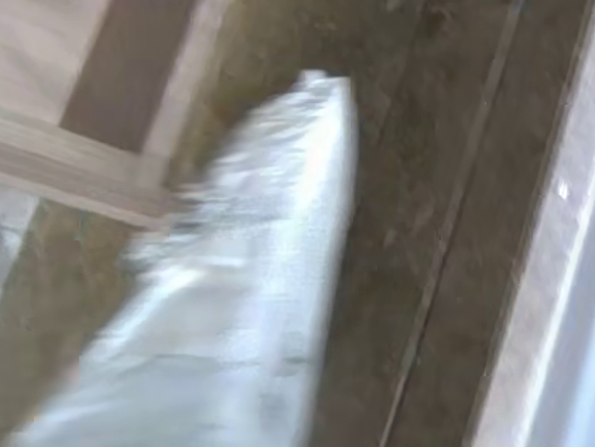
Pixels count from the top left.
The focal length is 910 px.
> Is point (72,113) further back in the scene than point (108,178)?
Yes
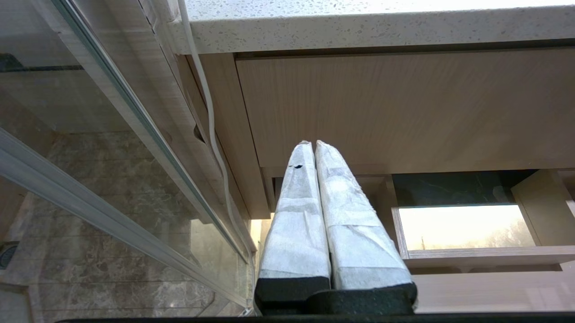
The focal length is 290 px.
> Is point (321,71) further back in the scene than point (425,295)?
No
